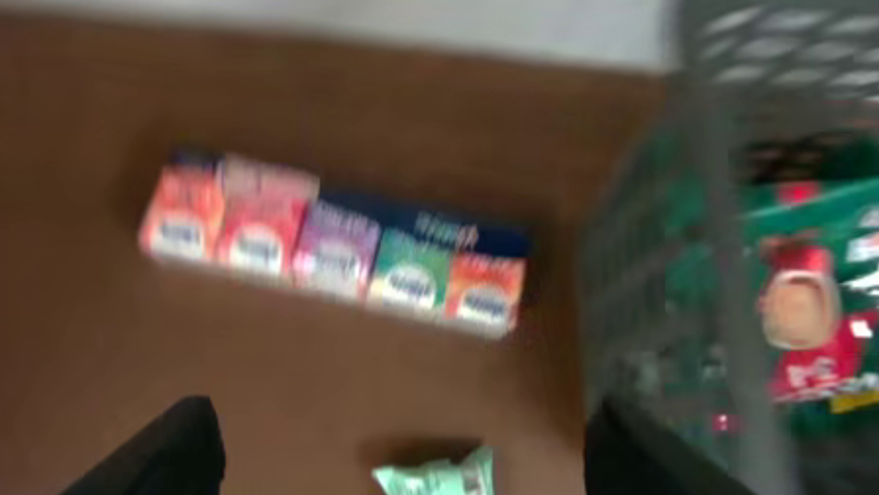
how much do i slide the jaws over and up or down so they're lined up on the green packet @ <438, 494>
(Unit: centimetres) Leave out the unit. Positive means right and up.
[+1.5, -27.8]

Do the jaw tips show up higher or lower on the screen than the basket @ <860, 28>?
lower

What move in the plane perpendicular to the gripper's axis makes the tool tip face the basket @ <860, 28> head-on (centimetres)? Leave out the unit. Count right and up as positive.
[+22.8, +1.1]

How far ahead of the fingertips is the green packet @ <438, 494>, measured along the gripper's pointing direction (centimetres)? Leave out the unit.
21.6

